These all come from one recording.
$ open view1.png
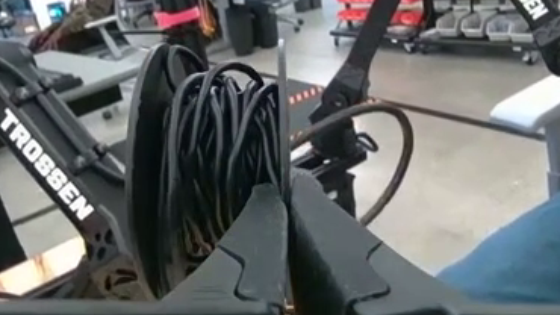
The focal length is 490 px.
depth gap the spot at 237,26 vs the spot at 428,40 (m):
1.1
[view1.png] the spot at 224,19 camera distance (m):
4.9
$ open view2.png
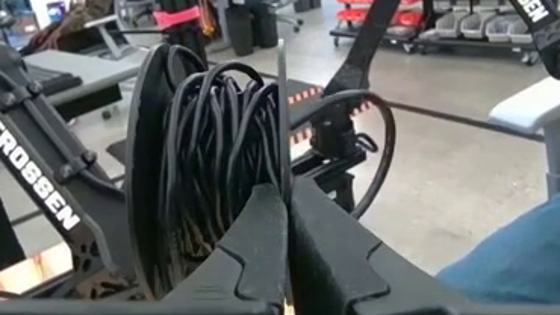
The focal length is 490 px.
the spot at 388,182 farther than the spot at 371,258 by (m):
2.2
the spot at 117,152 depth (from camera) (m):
2.9
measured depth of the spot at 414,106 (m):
3.0
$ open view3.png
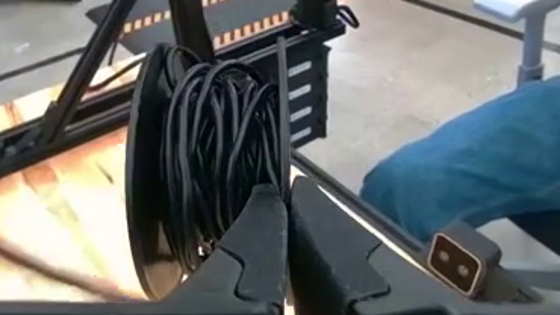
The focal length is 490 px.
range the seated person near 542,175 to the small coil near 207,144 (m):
0.8
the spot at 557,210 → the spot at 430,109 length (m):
1.2
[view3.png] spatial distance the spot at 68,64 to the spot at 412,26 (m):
1.8
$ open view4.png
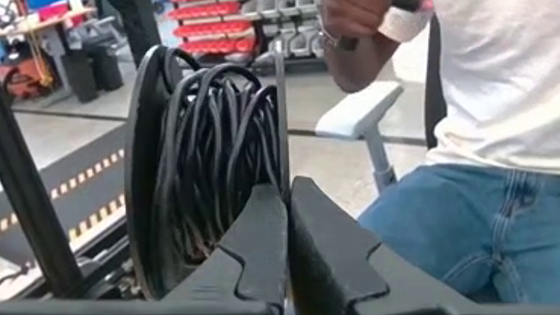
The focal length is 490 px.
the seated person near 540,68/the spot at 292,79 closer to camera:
seated person near 540,68
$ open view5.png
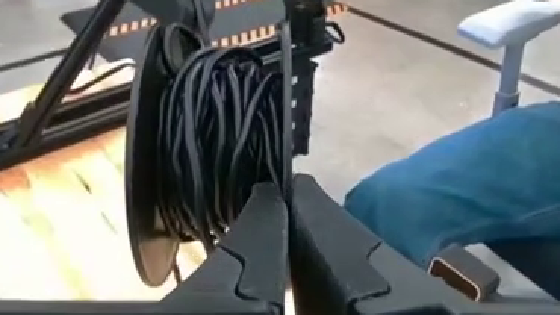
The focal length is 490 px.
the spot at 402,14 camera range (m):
3.0
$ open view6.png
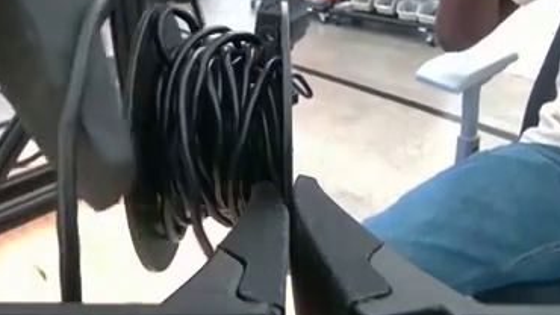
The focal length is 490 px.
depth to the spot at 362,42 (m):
3.6
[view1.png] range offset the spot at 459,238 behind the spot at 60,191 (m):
1.5
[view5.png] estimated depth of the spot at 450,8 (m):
3.1
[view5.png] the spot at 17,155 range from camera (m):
0.6
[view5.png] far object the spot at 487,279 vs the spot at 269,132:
spot at 487,279
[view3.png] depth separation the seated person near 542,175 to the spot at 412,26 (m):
1.8
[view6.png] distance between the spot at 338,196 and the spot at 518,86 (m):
1.5
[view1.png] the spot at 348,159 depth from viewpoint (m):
0.9
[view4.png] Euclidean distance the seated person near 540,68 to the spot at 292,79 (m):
3.1
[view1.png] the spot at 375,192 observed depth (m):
2.2
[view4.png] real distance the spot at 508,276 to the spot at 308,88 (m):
2.8
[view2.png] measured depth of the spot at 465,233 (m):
1.9
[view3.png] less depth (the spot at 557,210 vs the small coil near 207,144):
small coil near 207,144
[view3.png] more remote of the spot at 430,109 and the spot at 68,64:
spot at 68,64
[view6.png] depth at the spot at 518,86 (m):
2.8
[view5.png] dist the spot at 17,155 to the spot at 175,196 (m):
0.5
